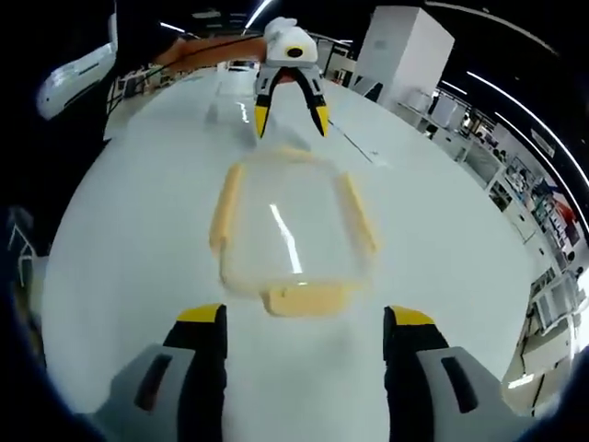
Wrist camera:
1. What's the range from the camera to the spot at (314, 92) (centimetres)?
The depth is 25.4 cm.
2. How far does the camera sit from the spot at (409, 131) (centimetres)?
About 69.6 cm from the camera.
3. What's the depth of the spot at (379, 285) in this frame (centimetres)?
Looks like 17.3 cm.
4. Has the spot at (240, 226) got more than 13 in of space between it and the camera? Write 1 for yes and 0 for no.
0
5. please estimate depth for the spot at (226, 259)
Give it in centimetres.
It's about 15.9 cm away.
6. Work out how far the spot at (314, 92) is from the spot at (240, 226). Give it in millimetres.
Straight line: 234 mm.
